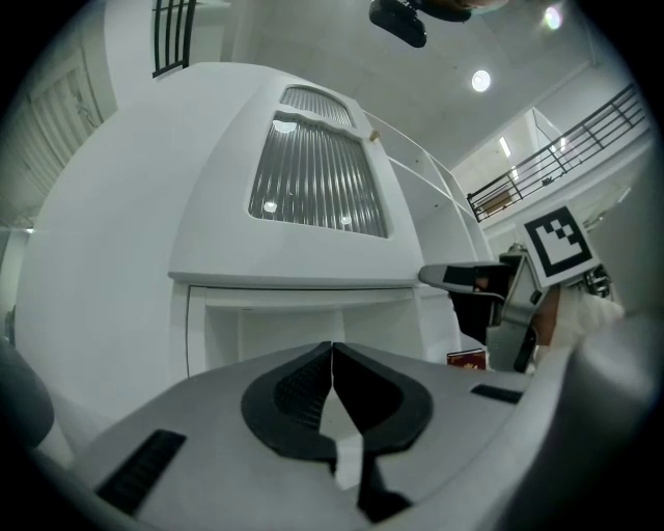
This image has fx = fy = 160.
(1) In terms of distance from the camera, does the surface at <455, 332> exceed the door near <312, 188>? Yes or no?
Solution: yes
